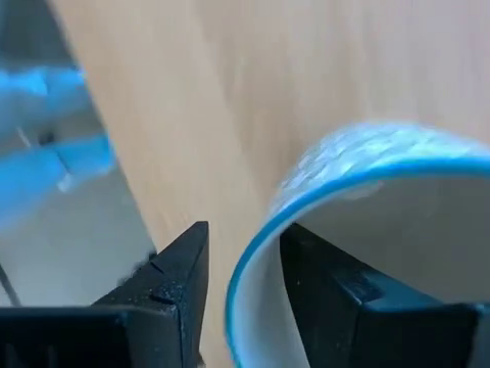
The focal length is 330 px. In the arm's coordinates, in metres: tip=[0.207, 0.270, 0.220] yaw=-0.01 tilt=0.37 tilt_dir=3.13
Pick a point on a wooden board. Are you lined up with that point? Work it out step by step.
Wooden board: at (228, 78)
Where the gripper would land: (292, 174)
Error right in the picture ≈ -0.035 m
Error up in the picture ≈ 0.048 m
Picture right, in the arm's axes = (cos(yaw), sin(yaw)) = (cos(-0.01), sin(-0.01)) = (1.000, -0.010)
Picture up, in the arm's axes = (-sin(yaw), cos(yaw)) = (0.010, 1.000)
Move = error right × picture right + error up × picture up = -0.035 × (1.000, -0.010) + 0.048 × (0.010, 1.000) = (-0.035, 0.048) m
Target = tip + move = (0.207, 0.270) + (-0.035, 0.048) = (0.172, 0.318) m
Length of the move = √((-0.035)² + 0.048²) = 0.059 m
Lined up (within 0.02 m)? 0.059 ≥ 0.02, so no
